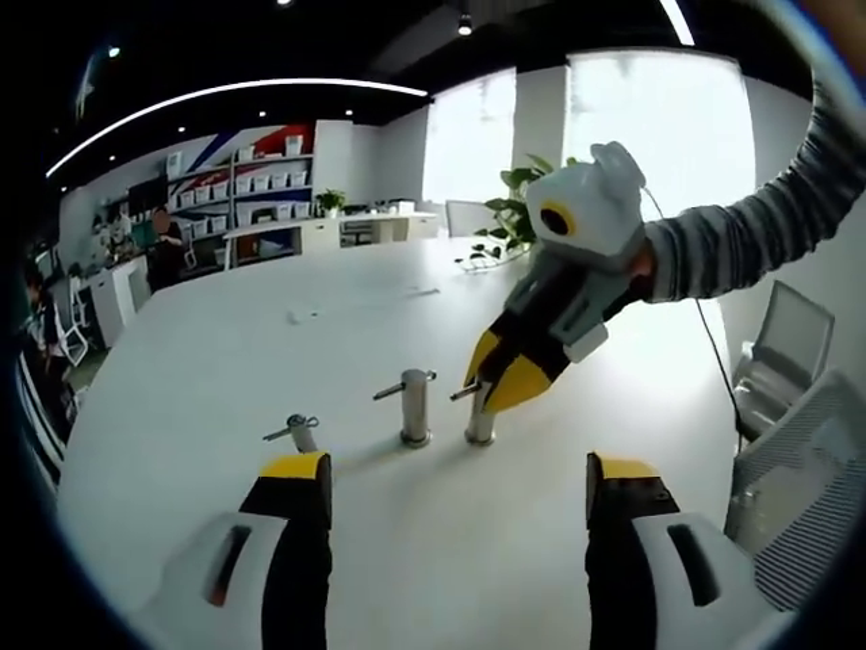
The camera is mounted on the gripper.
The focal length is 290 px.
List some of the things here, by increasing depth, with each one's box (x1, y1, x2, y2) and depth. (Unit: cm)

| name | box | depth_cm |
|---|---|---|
| green potted plant | [468, 154, 555, 261] | 77.3 |
| gray mesh chair | [445, 200, 498, 237] | 168.4 |
| green potted plant | [315, 190, 345, 218] | 283.0 |
| white storage bin | [237, 146, 254, 162] | 315.6 |
| white storage bin | [235, 206, 252, 228] | 358.4 |
| white storage bin | [286, 135, 303, 157] | 366.2 |
| white storage bin | [272, 172, 288, 190] | 374.1 |
| white storage bin | [277, 202, 292, 221] | 401.9 |
| white storage bin | [294, 202, 310, 218] | 420.2 |

